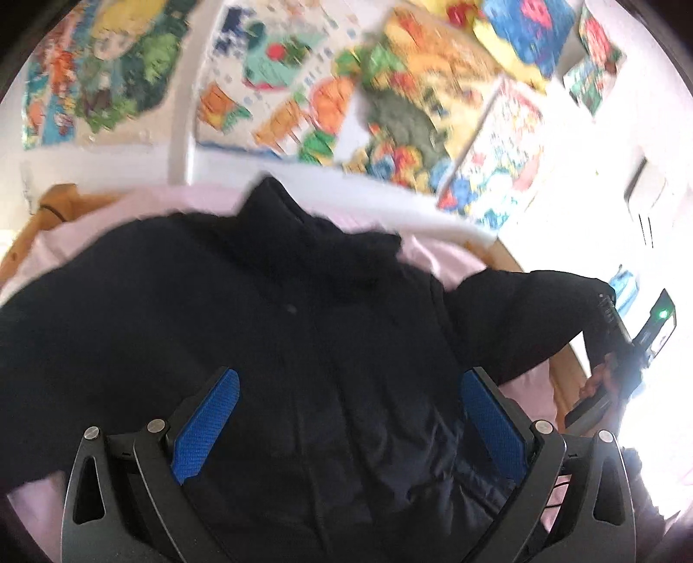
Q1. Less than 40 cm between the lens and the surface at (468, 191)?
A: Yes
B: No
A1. B

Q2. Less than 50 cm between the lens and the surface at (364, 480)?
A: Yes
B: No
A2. A

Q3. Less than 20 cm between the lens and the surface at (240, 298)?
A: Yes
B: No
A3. B

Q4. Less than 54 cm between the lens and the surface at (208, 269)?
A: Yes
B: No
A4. A

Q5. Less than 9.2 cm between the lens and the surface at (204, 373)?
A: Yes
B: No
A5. B

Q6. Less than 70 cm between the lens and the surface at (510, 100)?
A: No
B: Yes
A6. B

